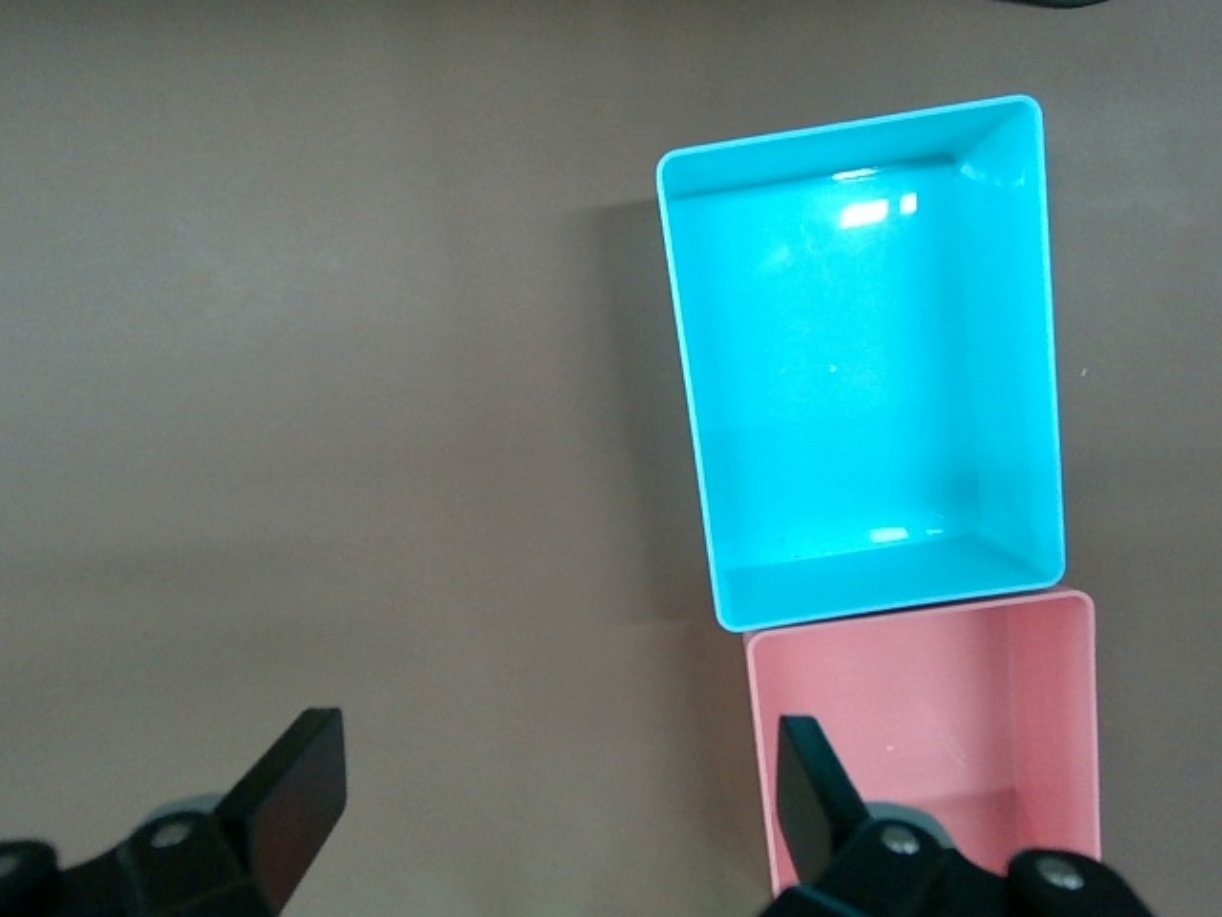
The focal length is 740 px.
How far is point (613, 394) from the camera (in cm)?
58.0
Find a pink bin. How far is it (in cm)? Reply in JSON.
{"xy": [951, 707], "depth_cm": 61.0}
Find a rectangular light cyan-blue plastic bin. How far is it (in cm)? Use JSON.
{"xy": [863, 276], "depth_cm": 56.3}
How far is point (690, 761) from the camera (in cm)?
62.7
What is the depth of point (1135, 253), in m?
0.56
